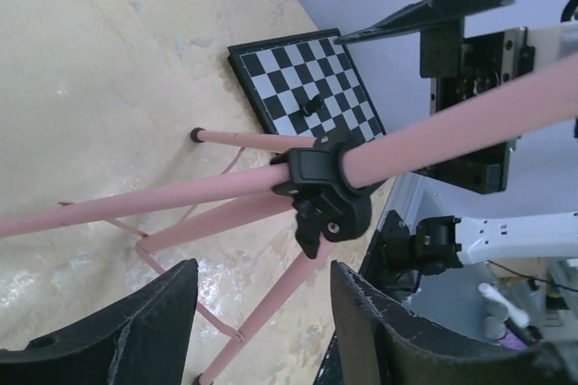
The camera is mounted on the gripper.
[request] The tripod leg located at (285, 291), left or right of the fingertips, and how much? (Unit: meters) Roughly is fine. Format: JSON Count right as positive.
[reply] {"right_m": 0.01}
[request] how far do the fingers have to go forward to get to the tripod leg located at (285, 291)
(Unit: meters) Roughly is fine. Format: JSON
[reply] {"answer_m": 0.04}
